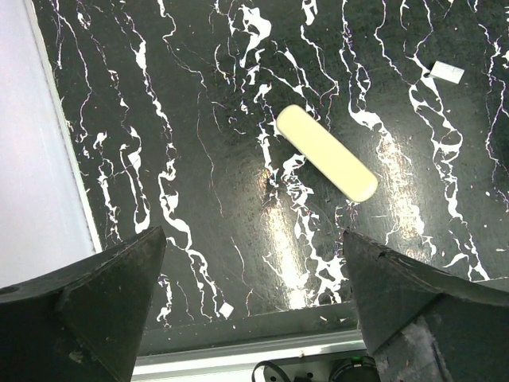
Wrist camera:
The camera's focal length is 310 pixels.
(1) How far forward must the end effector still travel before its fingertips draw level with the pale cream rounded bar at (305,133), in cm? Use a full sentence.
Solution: The along-axis distance from the fingertips to the pale cream rounded bar at (305,133) works out to 12.8 centimeters.
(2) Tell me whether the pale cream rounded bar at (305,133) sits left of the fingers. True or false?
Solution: false
